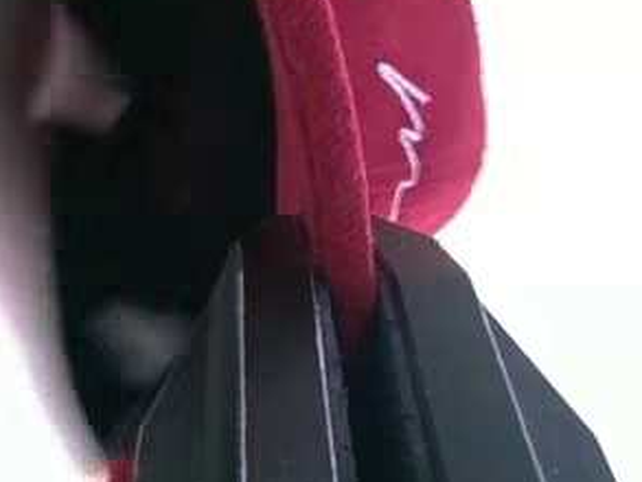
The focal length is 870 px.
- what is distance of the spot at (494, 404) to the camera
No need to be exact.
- 7cm.
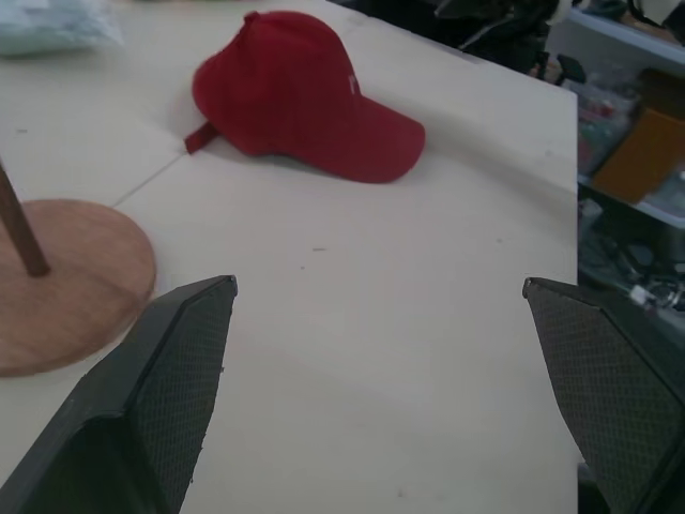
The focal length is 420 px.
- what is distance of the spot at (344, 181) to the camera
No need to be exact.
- 41cm.
